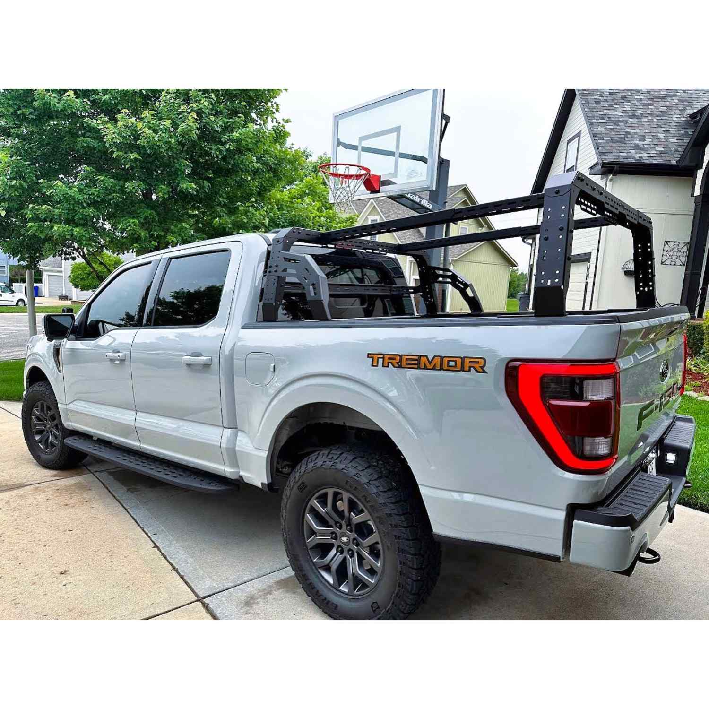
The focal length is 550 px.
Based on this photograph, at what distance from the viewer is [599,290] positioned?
14.8 metres

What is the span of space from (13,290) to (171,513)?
53.0 m

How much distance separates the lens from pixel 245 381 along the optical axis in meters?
3.07

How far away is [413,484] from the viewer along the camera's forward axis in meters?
2.52

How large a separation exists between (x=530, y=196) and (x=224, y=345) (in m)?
1.84

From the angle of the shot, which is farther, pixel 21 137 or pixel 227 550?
pixel 21 137

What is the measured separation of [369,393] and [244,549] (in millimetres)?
1700

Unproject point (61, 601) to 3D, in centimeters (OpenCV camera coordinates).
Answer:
(-155, 131, 289)

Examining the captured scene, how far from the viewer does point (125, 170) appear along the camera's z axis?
8.66 m

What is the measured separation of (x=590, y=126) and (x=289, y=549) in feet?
52.3

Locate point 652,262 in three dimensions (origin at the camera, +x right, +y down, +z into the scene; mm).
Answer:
(1756, -545, 3225)

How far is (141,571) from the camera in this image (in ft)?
10.5

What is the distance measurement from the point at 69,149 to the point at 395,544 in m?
8.57

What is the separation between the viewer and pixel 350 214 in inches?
883

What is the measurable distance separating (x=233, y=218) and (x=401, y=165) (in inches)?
119

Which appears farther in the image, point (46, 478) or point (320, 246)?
point (46, 478)

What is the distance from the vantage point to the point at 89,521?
3.92m

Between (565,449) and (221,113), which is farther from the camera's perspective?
(221,113)

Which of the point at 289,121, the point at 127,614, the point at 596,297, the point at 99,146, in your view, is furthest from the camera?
the point at 596,297

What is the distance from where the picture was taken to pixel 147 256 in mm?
4090

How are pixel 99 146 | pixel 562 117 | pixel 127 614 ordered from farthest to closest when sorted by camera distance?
pixel 562 117 → pixel 99 146 → pixel 127 614

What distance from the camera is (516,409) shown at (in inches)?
79.0

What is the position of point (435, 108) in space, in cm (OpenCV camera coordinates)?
(125, -379, 842)
